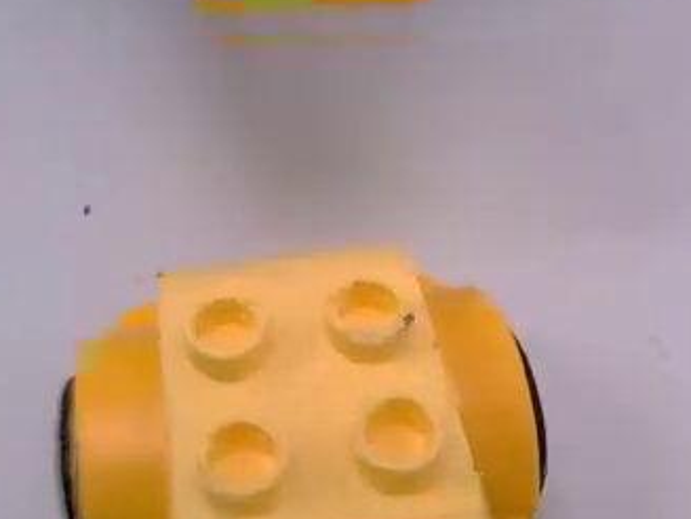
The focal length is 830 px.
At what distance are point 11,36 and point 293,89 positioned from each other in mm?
72

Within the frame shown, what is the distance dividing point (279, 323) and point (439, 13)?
13.5cm

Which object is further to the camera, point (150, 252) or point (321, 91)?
point (321, 91)

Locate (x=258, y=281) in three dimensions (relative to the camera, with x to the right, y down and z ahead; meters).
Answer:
(-0.011, 0.003, 0.099)

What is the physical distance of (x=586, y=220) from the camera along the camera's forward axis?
0.531ft

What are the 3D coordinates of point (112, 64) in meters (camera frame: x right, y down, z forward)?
(-0.054, -0.045, 0.193)

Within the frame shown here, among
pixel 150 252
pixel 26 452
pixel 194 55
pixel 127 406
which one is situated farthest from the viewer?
pixel 194 55

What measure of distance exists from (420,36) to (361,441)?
0.140 meters

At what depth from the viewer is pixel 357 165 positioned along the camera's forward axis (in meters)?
0.171

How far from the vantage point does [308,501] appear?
81 mm

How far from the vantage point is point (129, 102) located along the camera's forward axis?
18.4 centimetres

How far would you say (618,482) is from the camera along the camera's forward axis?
0.411 feet

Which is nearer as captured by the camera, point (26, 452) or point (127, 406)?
point (127, 406)

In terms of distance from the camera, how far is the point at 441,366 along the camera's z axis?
3.59 inches

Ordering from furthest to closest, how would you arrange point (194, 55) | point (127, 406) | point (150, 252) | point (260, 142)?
point (194, 55)
point (260, 142)
point (150, 252)
point (127, 406)

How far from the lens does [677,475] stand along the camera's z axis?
0.126 m

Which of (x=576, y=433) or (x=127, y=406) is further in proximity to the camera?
(x=576, y=433)

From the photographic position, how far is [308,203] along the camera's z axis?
0.536 feet

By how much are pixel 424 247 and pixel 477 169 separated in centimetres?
2.5

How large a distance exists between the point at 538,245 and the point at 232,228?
0.058 m

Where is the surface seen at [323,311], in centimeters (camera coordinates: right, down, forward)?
(-0.3, 0.6, 9.6)

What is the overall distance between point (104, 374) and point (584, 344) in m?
0.083

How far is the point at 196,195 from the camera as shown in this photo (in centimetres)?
16.5
